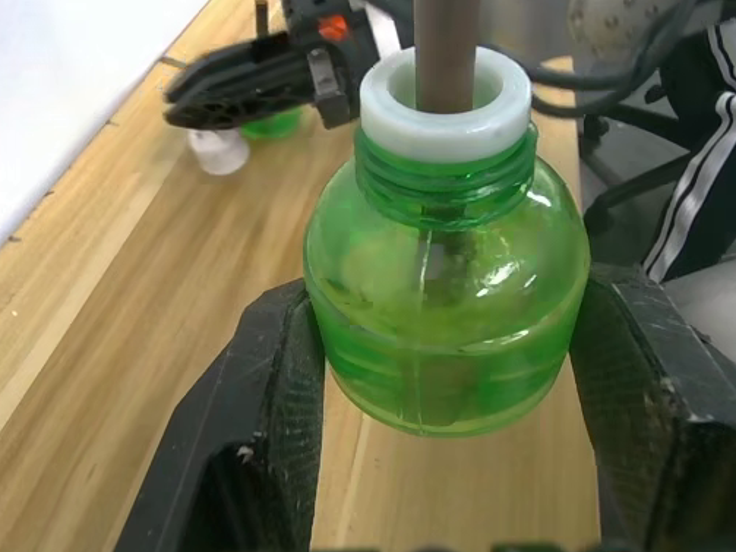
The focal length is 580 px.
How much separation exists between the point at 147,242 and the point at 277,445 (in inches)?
11.00

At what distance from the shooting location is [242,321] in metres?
0.08

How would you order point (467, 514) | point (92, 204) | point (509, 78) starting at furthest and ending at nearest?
1. point (92, 204)
2. point (467, 514)
3. point (509, 78)

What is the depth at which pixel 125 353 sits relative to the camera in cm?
27.9

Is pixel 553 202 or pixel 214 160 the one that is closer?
pixel 553 202

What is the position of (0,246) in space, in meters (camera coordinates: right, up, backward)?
(-0.198, 0.016, -0.318)

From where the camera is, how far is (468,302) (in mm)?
73

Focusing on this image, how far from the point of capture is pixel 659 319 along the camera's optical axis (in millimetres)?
71

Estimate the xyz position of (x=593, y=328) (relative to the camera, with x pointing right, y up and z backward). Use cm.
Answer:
(3.3, -0.8, -8.2)

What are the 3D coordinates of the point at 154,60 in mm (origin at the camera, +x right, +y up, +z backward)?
(-156, 157, -421)

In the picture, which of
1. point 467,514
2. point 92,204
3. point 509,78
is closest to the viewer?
point 509,78

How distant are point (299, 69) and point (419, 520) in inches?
8.10

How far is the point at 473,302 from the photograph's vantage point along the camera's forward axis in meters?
0.07

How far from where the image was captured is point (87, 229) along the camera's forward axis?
32.1cm

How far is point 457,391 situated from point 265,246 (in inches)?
9.98

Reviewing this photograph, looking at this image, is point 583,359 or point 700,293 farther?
point 700,293

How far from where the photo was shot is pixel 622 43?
9.09 inches

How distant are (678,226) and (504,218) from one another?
0.97 metres

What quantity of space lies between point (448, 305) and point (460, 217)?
0.01 metres

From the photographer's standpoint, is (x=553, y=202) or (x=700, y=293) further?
(x=700, y=293)

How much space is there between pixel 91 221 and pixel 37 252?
0.103ft

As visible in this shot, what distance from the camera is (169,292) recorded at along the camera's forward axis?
0.30m

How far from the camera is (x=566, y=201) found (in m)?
0.08
